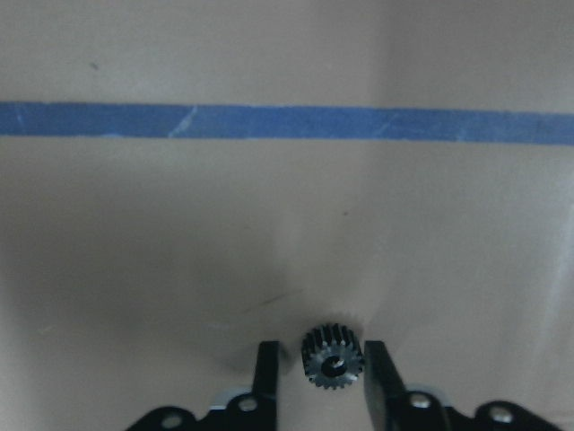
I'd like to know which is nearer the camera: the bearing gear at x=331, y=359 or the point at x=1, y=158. The closer one is the point at x=1, y=158.
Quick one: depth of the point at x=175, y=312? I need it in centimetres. 14.8 centimetres, roughly.
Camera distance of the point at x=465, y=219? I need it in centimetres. I'd estimate 14.3 centimetres.
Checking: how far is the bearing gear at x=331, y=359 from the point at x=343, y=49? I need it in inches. Around 4.0 inches.
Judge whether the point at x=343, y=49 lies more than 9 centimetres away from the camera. Yes
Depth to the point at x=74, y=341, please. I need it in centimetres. 15.0 centimetres or so.
